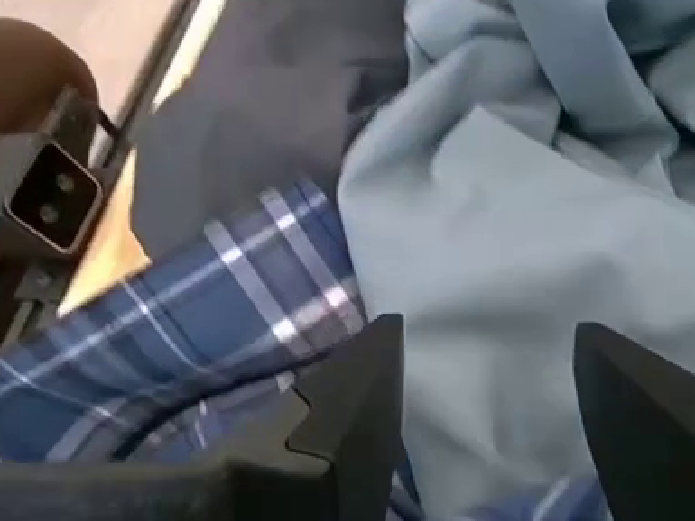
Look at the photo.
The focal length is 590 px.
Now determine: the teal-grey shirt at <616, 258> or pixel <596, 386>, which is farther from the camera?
Ranking the teal-grey shirt at <616, 258> and pixel <596, 386> by depth, the farther comes out as the teal-grey shirt at <616, 258>.
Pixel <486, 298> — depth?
Judging by eye, pixel <486, 298> is 14.0cm from the camera.
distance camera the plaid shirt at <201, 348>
The camera is separated from the plaid shirt at <201, 348> by 17.9cm.
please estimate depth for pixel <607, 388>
Pixel <607, 388> appears at a camera distance of 8.4cm.
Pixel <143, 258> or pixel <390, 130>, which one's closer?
In the depth comparison of pixel <390, 130> and pixel <143, 258>, the closer one is pixel <390, 130>.
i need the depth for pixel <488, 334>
The distance between the camera and pixel <488, 334> comes out to 14.0cm.
